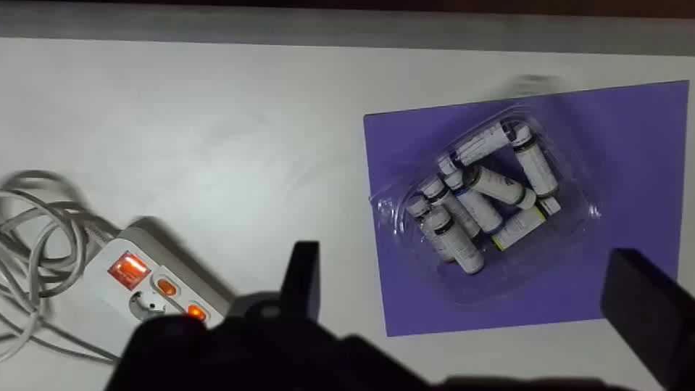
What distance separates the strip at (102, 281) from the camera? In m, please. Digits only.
0.568

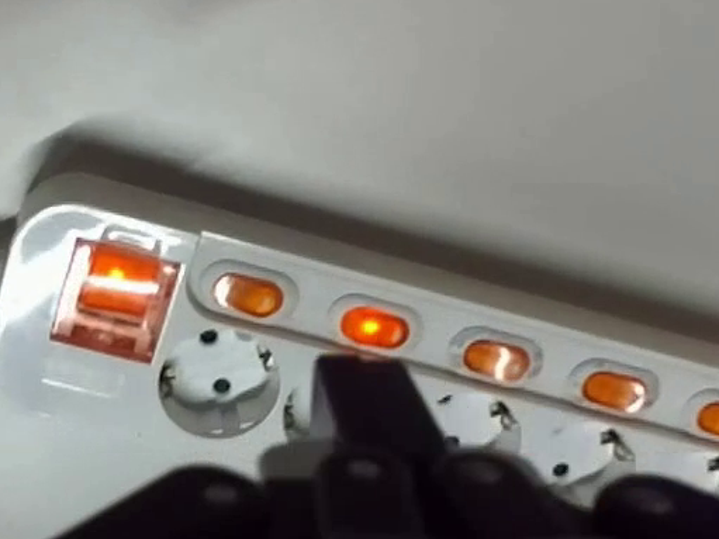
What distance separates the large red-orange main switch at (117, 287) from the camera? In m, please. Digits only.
0.307

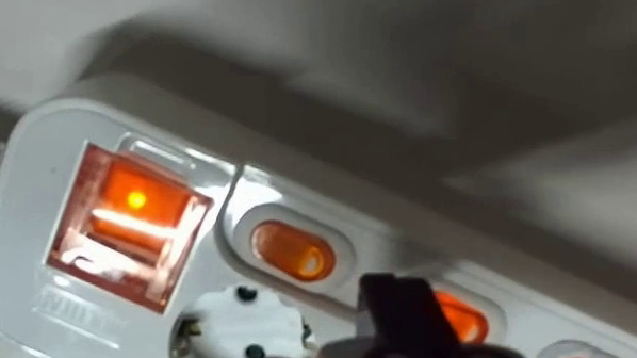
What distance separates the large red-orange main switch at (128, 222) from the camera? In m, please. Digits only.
0.190

